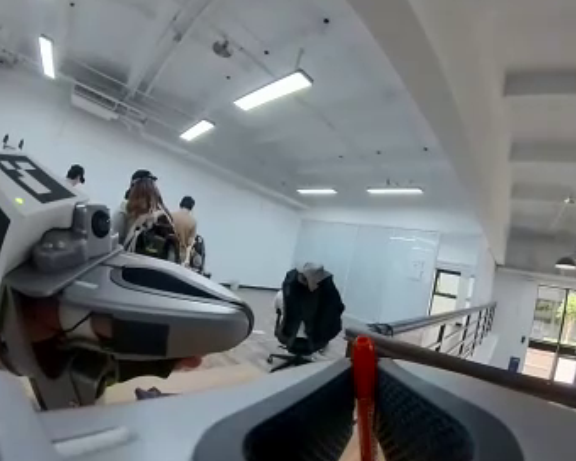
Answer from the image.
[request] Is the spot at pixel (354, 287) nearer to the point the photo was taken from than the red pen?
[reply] no
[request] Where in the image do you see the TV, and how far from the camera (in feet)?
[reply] not visible
